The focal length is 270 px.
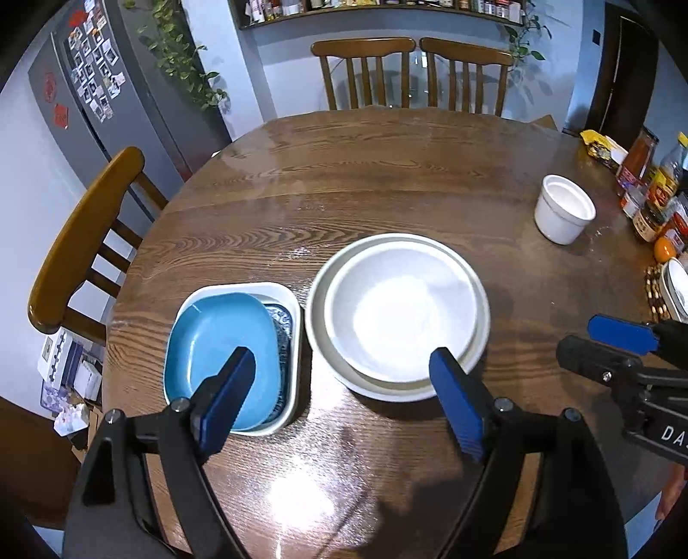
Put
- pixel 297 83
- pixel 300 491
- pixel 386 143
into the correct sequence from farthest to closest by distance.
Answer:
pixel 297 83
pixel 386 143
pixel 300 491

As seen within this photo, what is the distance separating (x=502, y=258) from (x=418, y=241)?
12.2cm

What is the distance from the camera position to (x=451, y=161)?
356 mm

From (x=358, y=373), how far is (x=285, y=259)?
0.543ft

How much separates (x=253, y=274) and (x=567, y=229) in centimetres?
37.1

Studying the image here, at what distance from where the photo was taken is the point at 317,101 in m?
1.124

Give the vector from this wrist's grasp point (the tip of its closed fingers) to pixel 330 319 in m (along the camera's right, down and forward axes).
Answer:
(-0.010, -0.007, 0.055)

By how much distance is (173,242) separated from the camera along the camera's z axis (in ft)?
1.105

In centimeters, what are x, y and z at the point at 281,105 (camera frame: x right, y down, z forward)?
(-33.8, -93.3, 114.9)

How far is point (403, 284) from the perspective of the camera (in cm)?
21.1

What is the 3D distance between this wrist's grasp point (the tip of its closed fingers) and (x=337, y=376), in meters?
0.038

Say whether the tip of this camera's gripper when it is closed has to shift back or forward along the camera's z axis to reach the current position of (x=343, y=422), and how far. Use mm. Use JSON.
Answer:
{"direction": "forward", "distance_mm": 61}

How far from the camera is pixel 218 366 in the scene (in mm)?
215

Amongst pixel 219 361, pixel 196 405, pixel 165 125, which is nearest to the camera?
pixel 196 405

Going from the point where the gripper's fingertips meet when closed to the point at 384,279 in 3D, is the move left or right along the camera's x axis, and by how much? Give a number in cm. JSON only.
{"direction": "right", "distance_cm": 3.3}

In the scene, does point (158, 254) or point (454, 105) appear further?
point (454, 105)

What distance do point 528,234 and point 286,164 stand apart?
1.222 ft

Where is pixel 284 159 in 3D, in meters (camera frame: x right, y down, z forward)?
(-0.103, -0.205, 0.406)

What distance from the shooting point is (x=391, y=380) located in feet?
0.511

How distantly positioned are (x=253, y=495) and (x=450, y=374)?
0.666 feet

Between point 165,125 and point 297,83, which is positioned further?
point 297,83

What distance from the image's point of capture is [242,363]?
0.097 metres

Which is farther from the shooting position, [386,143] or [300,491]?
[386,143]

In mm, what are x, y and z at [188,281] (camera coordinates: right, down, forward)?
(-196, 2, 290)

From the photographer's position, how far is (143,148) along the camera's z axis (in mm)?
754

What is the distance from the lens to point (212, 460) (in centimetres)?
17.7

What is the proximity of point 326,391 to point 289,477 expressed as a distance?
0.084 m
